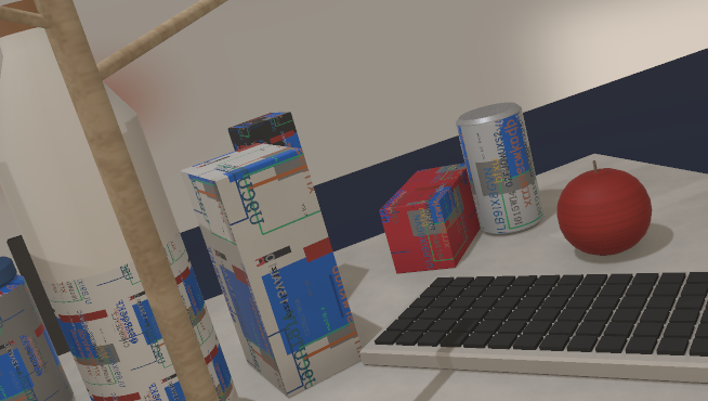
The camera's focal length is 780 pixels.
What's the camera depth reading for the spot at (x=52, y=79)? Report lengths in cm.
Roughly 44.6 cm.
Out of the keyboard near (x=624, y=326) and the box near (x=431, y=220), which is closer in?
The keyboard, by the look of it.
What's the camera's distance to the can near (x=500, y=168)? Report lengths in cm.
Roughly 75.3 cm from the viewpoint.
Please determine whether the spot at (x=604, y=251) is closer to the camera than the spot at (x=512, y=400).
nope
